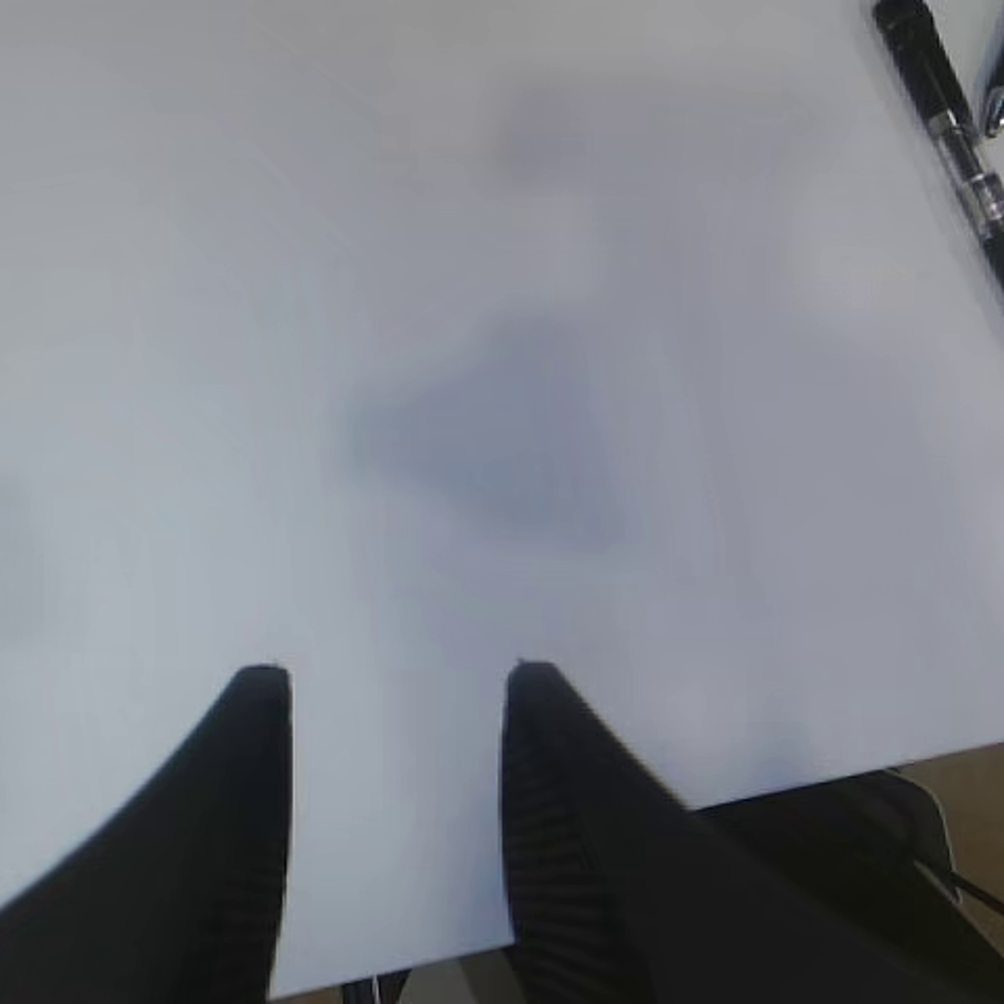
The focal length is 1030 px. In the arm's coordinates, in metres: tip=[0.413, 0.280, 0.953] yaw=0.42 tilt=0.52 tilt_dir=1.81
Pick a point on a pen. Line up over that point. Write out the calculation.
Pen: at (938, 120)
Going straight down, the gripper lands at: (325, 662)
Offset right in the picture ≈ 0.194 m
Offset up in the picture ≈ 0.175 m
Picture right, in the arm's axes = (cos(yaw), sin(yaw)) = (cos(0.42), sin(0.42)) = (0.913, 0.408)
Picture up, in the arm's axes = (-sin(yaw), cos(yaw)) = (-0.408, 0.913)
Move = offset right × picture right + offset up × picture up = 0.194 × (0.913, 0.408) + 0.175 × (-0.408, 0.913) = (0.106, 0.239) m
Goal = tip + move = (0.413, 0.280) + (0.106, 0.239) = (0.519, 0.519) m
Distance to move = √(0.106² + 0.239²) = 0.261 m
Lined up before moving (within 0.02 m)? 0.261 ≥ 0.02, so no
